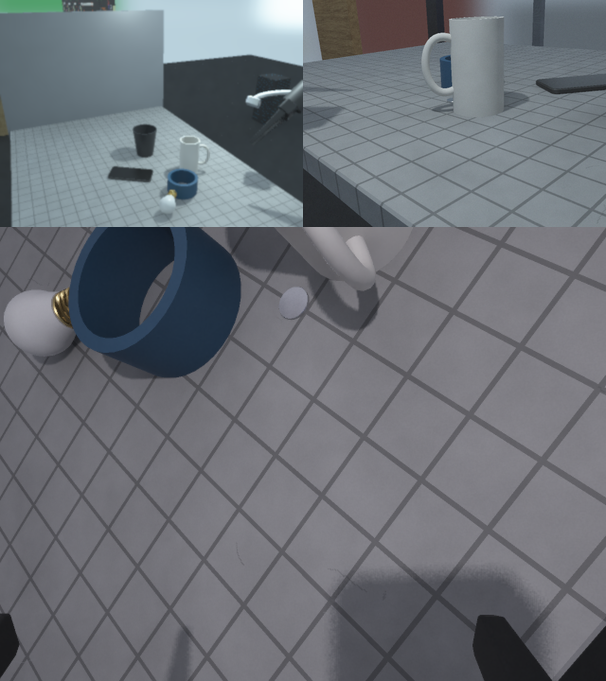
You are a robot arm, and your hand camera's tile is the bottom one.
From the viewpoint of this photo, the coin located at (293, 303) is twenty-eight centimetres away.
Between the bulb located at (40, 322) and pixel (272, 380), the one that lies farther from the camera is the bulb located at (40, 322).
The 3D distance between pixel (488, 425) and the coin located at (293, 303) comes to thirteen centimetres.
